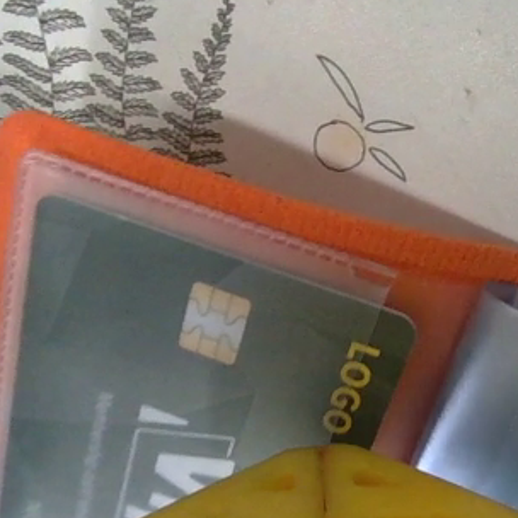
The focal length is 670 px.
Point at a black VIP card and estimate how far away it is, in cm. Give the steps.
Location: (179, 362)
Opposite edges: (14, 397), (369, 445)
Size in pixels = √((369 - 14)² + (445 - 397)²) = 358 px
Actual size ≈ 5.6 cm
Distance from the camera = focal length · actual size / size in pixels = 670 · 5.6 / 358 = 10.5 cm
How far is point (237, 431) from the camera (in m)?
0.10
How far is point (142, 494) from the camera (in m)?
0.10
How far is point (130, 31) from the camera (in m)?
0.12
